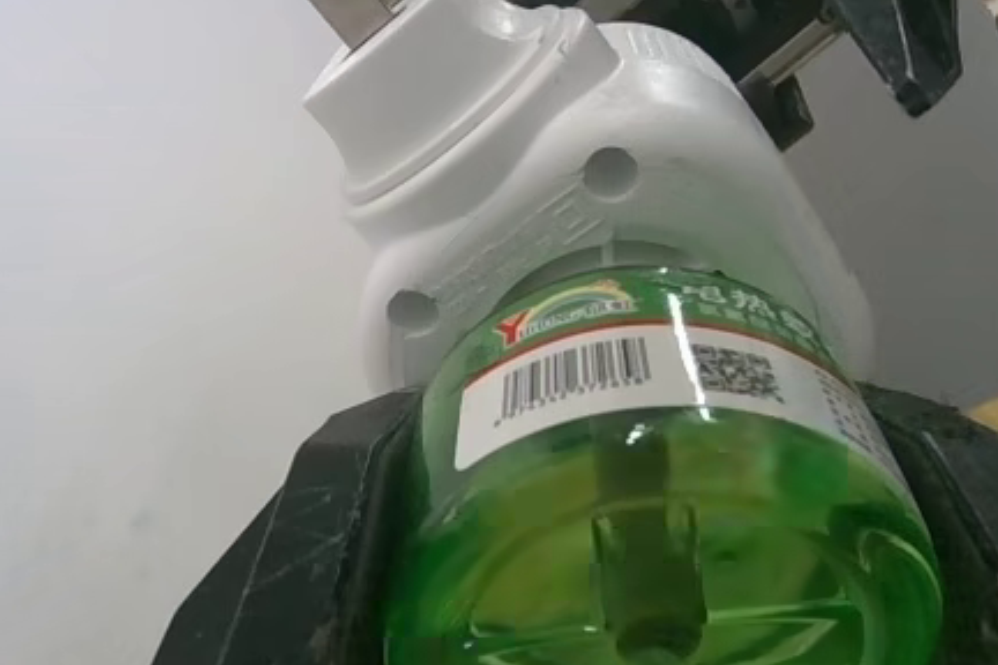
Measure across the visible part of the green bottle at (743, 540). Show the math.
True span ≈ 3.8 cm
Opposite edges: (407, 540), (927, 540)
Apparent span = 927 - 407 = 520 px
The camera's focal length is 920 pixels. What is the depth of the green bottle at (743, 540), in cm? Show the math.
Distance from the camera = focal length · true span / apparent span = 920 · 3.8 / 520 = 6.7 cm
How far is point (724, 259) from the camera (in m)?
0.098
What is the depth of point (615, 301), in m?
0.078
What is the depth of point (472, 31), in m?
0.094
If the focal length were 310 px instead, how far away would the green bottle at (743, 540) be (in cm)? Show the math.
Distance from the camera = focal length · true span / apparent span = 310 · 3.8 / 520 = 2.3 cm
